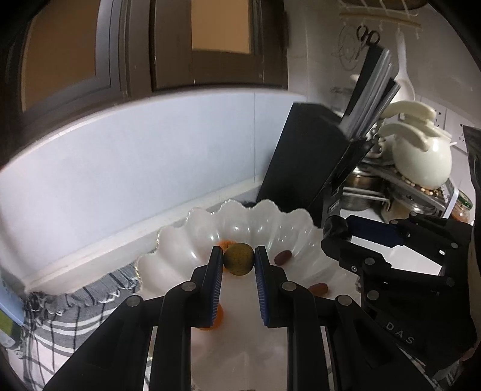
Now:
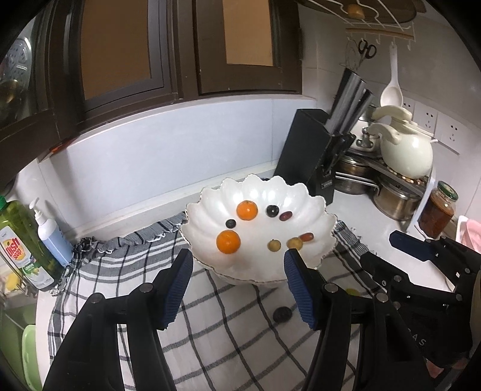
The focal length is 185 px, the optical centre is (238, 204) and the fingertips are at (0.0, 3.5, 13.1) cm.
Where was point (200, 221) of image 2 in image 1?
[161, 278]
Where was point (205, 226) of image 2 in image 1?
[168, 282]
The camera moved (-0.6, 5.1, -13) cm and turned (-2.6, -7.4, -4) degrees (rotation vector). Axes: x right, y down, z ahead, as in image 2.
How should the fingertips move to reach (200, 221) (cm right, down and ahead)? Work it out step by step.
Same point in image 1: (161, 278)
Lens distortion: too large to triangulate
Depth by eye ~ 36.6 cm
Right of the camera ~ -7.6 cm
Down from the camera ~ 3.5 cm
From the fingertips = (right, down, depth) - fingertips = (-7.6, 3.5, 36.6) - (0.0, 3.5, 13.1) = (-7.6, 0.0, 23.5) cm
Would closing now pinch that exact spot? no
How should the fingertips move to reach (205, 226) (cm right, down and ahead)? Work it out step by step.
Same point in image 1: (168, 282)
Lens distortion: too large to triangulate
Depth by eye ~ 37.1 cm
Right of the camera = (x - centre x) * depth / focal length = (205 - 238) * 37.1 / 185 = -6.6 cm
Down from the camera = (y - centre y) * depth / focal length = (226 - 204) * 37.1 / 185 = 4.4 cm
From the fingertips = (right, down, depth) - fingertips = (-6.6, 4.4, 37.1) - (0.0, 3.5, 13.1) = (-6.6, 0.9, 24.0) cm
Would closing now pinch that exact spot? no
